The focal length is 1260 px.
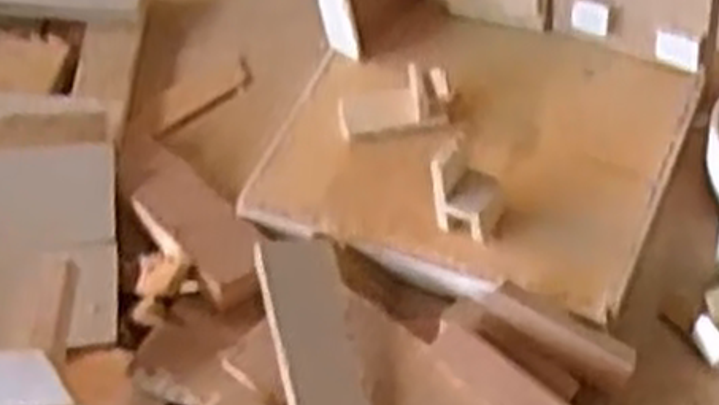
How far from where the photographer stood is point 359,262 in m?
0.556

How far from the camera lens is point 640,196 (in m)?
0.547

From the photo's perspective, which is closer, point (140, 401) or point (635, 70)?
point (140, 401)

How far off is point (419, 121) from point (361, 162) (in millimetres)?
33

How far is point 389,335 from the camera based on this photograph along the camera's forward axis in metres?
0.526

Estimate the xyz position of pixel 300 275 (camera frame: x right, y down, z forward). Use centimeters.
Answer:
(-2.4, 3.0, 53.0)

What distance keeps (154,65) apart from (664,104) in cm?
25.8

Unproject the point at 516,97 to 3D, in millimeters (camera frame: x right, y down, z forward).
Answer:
(74, -49, 587)

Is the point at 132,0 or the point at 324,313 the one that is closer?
the point at 324,313

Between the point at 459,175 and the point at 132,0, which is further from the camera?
the point at 132,0

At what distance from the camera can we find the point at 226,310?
543 mm

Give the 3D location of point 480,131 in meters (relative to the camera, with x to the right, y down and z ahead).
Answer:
(0.055, -0.033, 0.578)

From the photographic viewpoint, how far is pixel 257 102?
2.086 feet

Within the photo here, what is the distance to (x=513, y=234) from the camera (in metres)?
0.547

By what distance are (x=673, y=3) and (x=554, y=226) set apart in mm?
114

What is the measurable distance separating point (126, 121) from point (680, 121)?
0.265 m

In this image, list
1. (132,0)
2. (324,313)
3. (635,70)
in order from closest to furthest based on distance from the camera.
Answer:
(324,313), (635,70), (132,0)

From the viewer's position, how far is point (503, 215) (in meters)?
0.551

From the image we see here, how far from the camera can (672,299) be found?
1.776 feet

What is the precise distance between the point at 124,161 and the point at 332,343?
0.145 m

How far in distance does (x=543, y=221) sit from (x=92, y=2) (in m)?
0.277

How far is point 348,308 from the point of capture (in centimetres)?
52.9

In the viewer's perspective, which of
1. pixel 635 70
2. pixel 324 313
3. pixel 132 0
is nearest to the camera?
pixel 324 313
